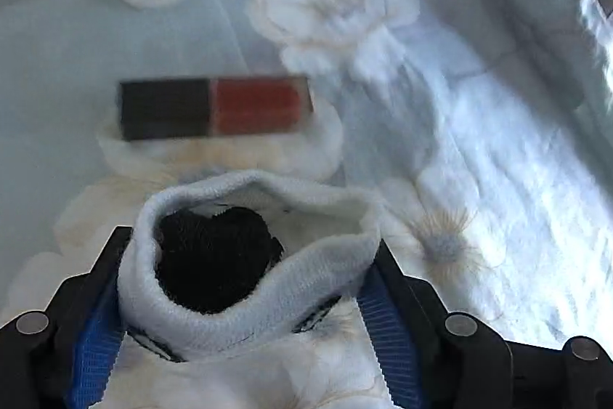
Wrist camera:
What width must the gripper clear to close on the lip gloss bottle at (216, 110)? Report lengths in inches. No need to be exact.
roughly 1 in
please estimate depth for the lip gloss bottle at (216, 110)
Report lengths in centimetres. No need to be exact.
roughly 20 cm
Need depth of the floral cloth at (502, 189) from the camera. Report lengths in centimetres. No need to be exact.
roughly 22 cm
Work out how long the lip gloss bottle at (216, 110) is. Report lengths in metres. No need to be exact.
roughly 0.09 m
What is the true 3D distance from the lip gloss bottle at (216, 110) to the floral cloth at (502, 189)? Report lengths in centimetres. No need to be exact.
roughly 16 cm
